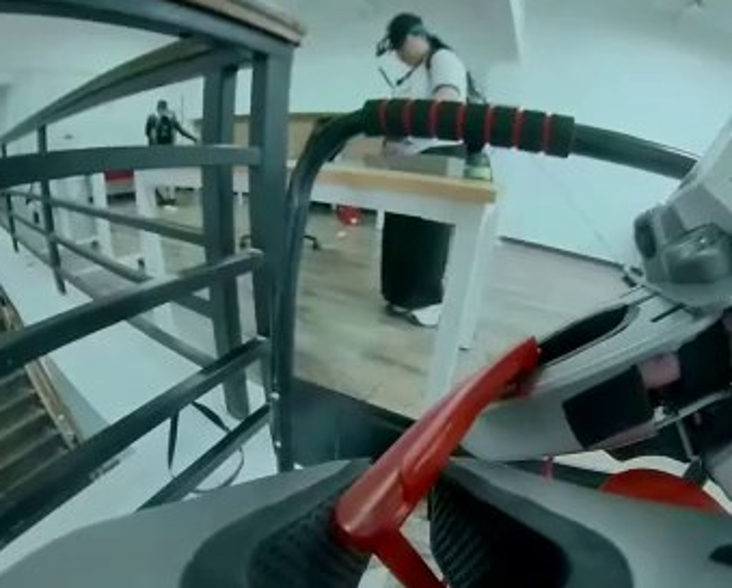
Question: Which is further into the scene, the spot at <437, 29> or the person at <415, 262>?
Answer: spot at <437, 29>

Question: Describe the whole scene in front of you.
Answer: You are in a bright room with white walls and a wood-look floor, beside a dark metal railing with steps on its other side. A person in a dark cap and a light top stands at a table with a wooden top, and someone in dark clothing is farther back. Grey, black and red parts of equipment fill the near part of the view, along with a curved bar wrapped in a black and red grip.

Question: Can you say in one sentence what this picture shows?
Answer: A wide-angle view past a dark metal railing shows a person in a cap standing at a white-legged table, with another person farther back in a bright room.

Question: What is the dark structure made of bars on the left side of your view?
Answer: It is a metal railing.

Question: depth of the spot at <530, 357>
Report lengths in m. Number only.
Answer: 0.13

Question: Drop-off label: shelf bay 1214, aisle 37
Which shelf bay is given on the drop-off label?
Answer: The label gives shelf bay 1214.

